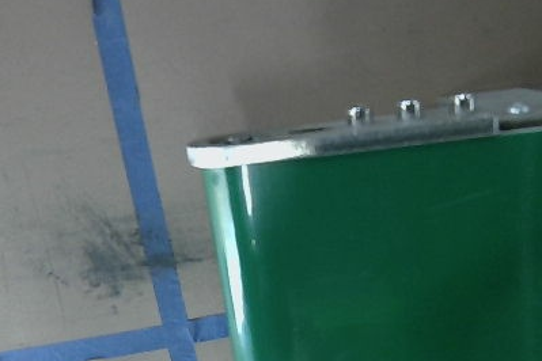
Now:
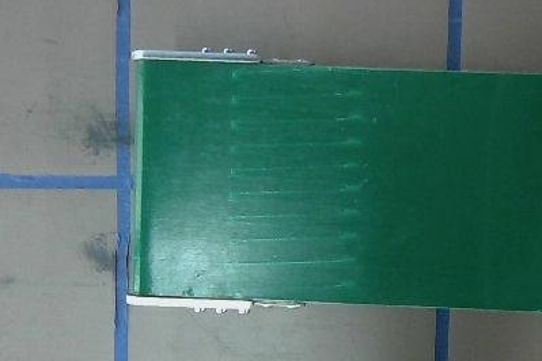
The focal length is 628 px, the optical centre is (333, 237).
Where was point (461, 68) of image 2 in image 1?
out of view
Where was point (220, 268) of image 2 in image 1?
out of view
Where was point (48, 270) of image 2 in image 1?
out of view
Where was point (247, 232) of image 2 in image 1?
out of view
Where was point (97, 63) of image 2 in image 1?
[74, 120]
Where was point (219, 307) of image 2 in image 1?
out of view
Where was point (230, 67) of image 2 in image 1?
[433, 151]
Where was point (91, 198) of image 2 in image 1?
out of view
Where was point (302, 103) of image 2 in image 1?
out of view
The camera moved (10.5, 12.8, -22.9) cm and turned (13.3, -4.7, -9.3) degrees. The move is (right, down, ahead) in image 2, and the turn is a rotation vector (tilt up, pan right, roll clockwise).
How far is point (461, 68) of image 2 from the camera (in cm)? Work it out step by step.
In image 1: out of view, so can't triangulate
Depth by eye ≈ 45.9 cm
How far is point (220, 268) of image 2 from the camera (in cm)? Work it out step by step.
In image 1: out of view, so can't triangulate
Depth by eye ≈ 40.1 cm
